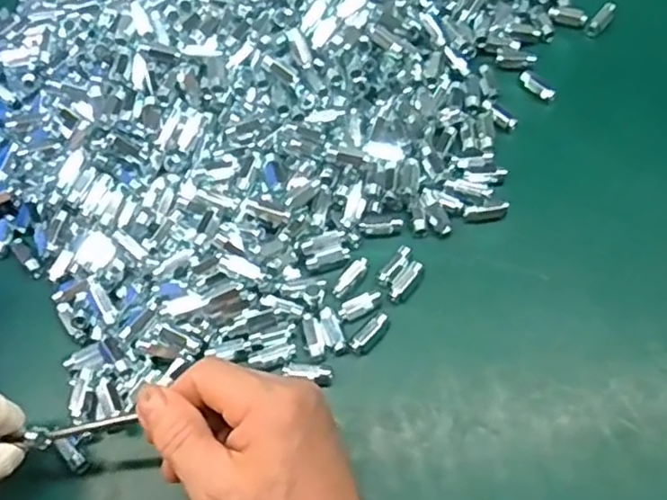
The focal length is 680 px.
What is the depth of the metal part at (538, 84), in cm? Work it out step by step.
Edge pixels: (520, 73), (552, 99)
Physical size ≈ 2.9 cm
Size in the image = √((552 − 520)² + (99 − 73)²) = 41 px
Distance = focal length × physical size / size in the image = 680 × 2.9 / 41 = 48.1 cm
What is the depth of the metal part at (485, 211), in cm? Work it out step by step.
Edge pixels: (462, 215), (508, 208)
Physical size ≈ 3.0 cm
Size in the image = √((508 − 462)² + (215 − 208)²) = 47 px
Distance = focal length × physical size / size in the image = 680 × 3.0 / 47 = 43.4 cm
